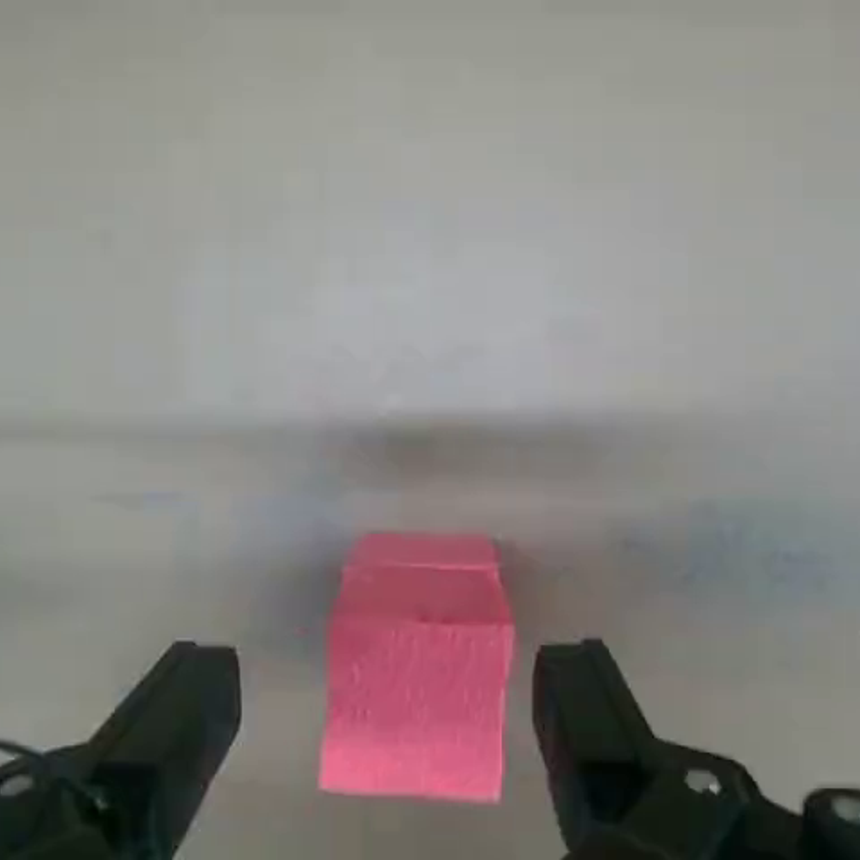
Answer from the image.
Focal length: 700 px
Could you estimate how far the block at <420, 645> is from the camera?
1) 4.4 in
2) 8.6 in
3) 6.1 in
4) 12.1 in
2
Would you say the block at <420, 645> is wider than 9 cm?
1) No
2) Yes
1
